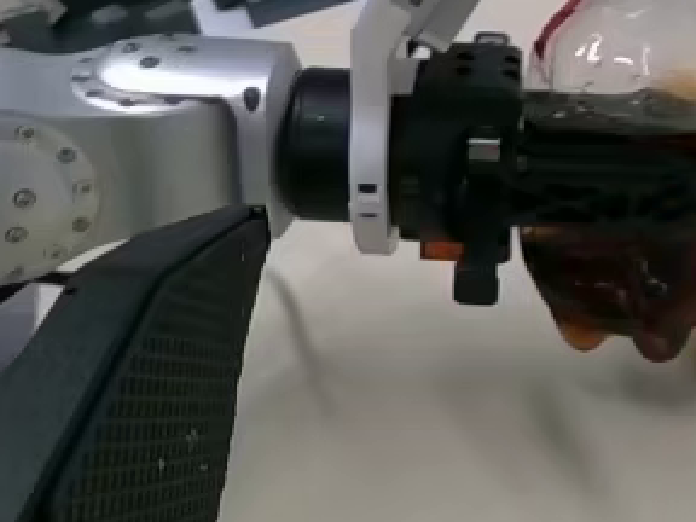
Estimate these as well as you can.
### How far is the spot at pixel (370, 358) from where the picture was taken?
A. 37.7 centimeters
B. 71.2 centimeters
A

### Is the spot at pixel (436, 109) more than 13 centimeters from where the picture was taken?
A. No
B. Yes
B

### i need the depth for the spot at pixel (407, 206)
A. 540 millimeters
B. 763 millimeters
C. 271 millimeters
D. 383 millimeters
C

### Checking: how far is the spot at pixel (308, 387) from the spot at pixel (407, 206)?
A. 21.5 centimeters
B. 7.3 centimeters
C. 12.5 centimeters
C

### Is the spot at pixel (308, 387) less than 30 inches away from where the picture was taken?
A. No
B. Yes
B

